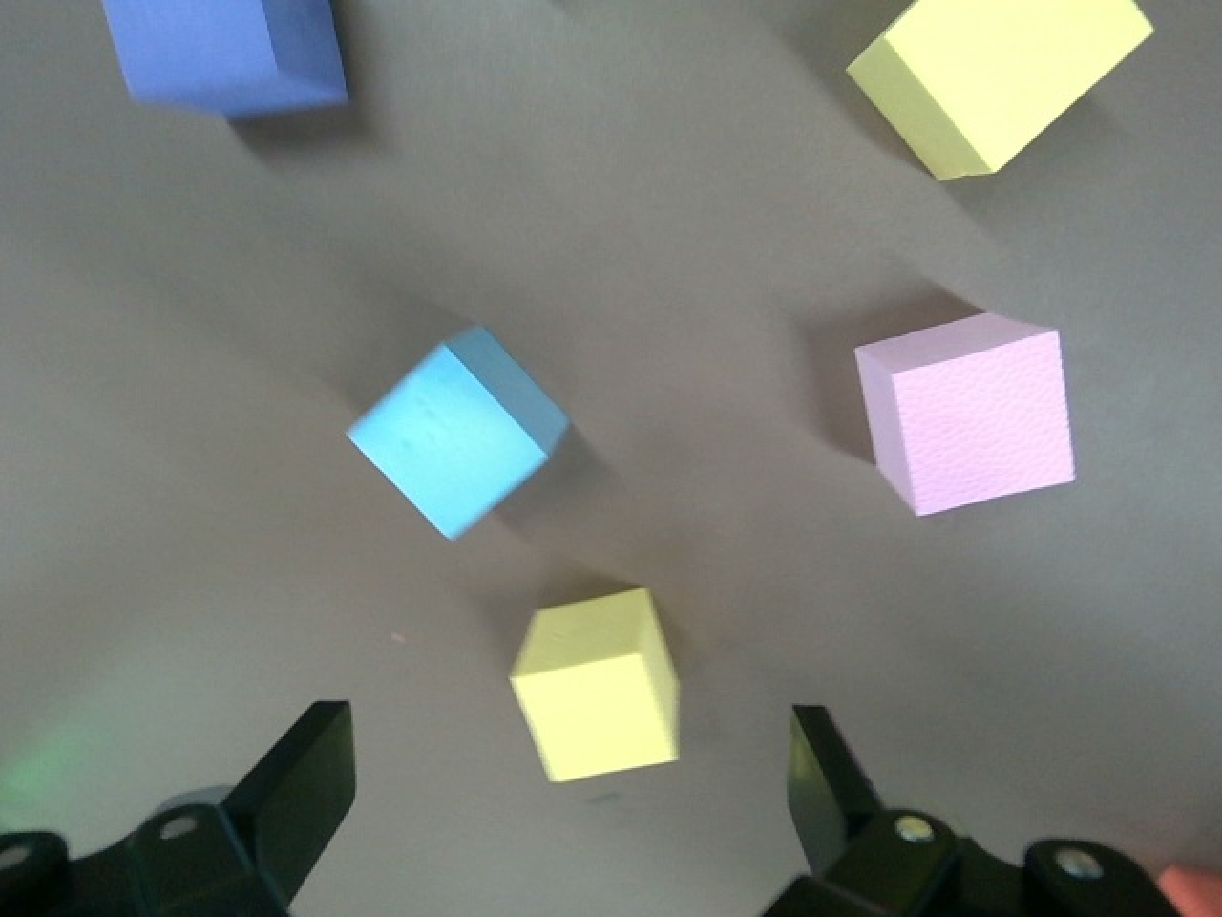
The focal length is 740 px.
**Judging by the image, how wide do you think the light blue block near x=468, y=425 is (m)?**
0.077 m

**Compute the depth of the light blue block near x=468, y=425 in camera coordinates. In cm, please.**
30.2 cm

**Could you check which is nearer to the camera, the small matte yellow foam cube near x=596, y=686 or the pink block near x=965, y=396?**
The pink block

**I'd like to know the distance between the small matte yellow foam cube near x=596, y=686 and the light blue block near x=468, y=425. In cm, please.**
13.0 cm

